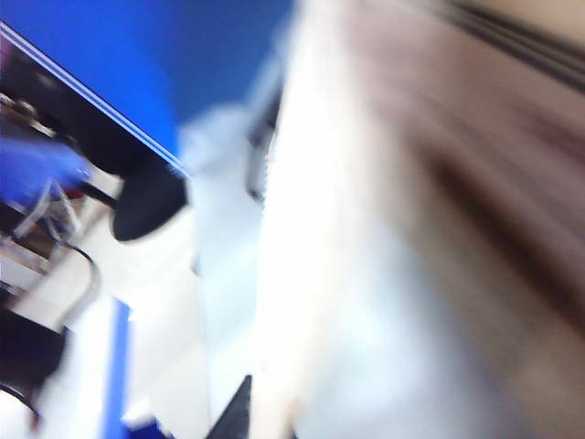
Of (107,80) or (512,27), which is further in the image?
(107,80)

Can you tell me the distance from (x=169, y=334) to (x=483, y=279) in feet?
5.714

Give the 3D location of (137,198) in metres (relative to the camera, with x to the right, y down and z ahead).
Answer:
(-0.562, -0.071, 1.462)

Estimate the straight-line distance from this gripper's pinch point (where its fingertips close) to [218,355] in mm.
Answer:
183

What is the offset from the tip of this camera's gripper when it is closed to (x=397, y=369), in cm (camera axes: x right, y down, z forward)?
(5.2, 2.9, 8.6)

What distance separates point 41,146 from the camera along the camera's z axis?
17.8cm

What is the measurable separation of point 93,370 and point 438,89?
361mm

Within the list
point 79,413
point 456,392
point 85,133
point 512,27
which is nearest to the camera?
point 456,392

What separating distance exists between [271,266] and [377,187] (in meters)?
0.088

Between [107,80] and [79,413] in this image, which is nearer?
[79,413]

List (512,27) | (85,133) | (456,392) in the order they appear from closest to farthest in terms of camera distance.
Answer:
1. (456,392)
2. (512,27)
3. (85,133)

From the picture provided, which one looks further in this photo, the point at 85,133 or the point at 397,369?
the point at 85,133

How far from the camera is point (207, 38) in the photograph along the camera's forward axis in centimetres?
40.7

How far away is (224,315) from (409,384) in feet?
0.485

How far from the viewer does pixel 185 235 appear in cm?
215.0

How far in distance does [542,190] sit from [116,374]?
354 mm

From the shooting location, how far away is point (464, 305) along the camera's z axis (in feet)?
0.581

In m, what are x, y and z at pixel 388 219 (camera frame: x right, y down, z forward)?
(0.051, 0.001, 0.231)

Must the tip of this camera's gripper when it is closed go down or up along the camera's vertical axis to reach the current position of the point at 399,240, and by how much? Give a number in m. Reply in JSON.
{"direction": "up", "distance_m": 0.025}

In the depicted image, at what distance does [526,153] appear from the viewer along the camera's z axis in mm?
196

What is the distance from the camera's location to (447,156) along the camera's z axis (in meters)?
0.227

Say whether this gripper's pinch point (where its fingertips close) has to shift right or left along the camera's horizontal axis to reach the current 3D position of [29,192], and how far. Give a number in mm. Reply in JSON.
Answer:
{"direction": "left", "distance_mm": 115}

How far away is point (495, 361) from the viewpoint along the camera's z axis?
0.158 meters

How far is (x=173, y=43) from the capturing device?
400 mm

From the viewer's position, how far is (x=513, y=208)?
18.6 cm

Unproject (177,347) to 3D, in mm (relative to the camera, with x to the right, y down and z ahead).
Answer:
(-473, 512, 1646)

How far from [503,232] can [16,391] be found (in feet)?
1.374
